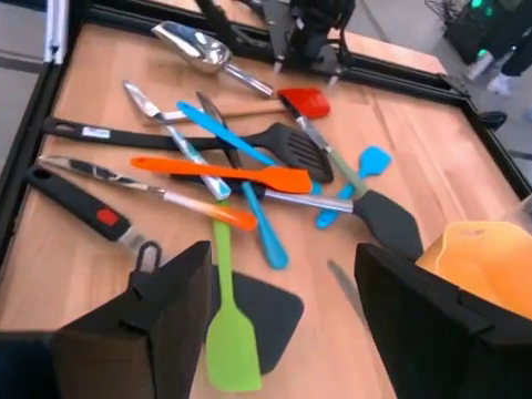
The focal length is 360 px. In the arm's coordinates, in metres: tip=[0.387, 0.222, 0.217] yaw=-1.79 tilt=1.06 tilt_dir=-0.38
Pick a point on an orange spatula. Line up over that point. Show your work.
Orange spatula: at (217, 172)
Going straight down, the gripper lands at: (187, 395)
Gap right in the image ≈ 0.002 m
Gap up in the image ≈ 0.206 m
Image right, in the arm's axes = (cos(yaw), sin(yaw)) = (cos(-1.79), sin(-1.79)) = (-0.217, -0.976)
Image up, in the arm's axes = (-sin(yaw), cos(yaw)) = (0.976, -0.217)
Move = gap right · image right + gap up · image up = 0.002 · (-0.217, -0.976) + 0.206 · (0.976, -0.217) = (0.201, -0.047) m
Target = tip + move = (0.387, 0.222) + (0.201, -0.047) = (0.588, 0.175) m
Distance to move = √(0.201² + (-0.047)²) = 0.206 m
Lined up before the move (within 0.02 m)? 0.206 ≥ 0.02, so no
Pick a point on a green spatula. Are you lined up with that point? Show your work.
Green spatula: at (232, 331)
Going straight down, the gripper lands at: (187, 395)
Gap right in the image ≈ 0.028 m
Gap up in the image ≈ 0.044 m
Image right, in the arm's axes = (cos(yaw), sin(yaw)) = (cos(-1.79), sin(-1.79)) = (-0.217, -0.976)
Image up, in the arm's axes = (-sin(yaw), cos(yaw)) = (0.976, -0.217)
Move = gap right · image right + gap up · image up = 0.028 · (-0.217, -0.976) + 0.044 · (0.976, -0.217) = (0.037, -0.037) m
Target = tip + move = (0.387, 0.222) + (0.037, -0.037) = (0.424, 0.185) m
Distance to move = √(0.037² + (-0.037)²) = 0.052 m
Lined up (within 0.02 m)? 0.052 ≥ 0.02, so no
